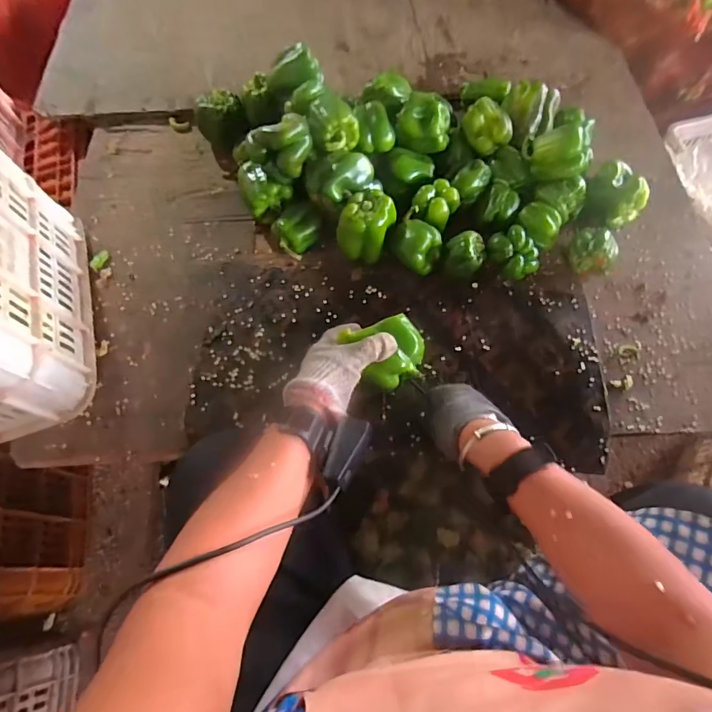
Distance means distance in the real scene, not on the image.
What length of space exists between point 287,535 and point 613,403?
0.454 meters

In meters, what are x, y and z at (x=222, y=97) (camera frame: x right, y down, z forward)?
(-0.212, -0.414, 0.748)

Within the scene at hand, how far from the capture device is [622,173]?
65.6cm

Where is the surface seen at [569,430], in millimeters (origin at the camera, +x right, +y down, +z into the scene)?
(272, 96, 547)

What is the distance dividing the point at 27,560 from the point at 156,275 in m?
0.487

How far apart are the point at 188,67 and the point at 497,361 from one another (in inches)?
30.52

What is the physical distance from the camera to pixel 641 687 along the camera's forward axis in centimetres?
16.5

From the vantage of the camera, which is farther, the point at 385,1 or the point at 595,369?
the point at 385,1

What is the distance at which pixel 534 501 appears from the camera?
0.372 meters

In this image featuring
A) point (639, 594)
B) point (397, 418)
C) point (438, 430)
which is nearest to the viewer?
point (639, 594)

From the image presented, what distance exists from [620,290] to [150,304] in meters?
0.695

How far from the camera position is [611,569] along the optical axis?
0.316 meters

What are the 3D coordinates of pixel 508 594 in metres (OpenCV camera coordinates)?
(0.153, 0.240, 0.430)

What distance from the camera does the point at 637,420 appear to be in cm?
57.4

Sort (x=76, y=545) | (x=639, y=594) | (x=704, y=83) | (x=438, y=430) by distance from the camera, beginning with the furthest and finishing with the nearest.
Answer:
(x=704, y=83)
(x=76, y=545)
(x=438, y=430)
(x=639, y=594)

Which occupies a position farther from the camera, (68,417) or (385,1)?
(385,1)

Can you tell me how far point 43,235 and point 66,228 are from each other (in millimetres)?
68

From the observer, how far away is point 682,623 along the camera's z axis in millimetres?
276

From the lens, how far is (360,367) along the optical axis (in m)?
0.490

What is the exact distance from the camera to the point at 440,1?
95.8 cm

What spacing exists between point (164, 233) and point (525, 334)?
1.864 ft

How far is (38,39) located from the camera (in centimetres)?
110.4
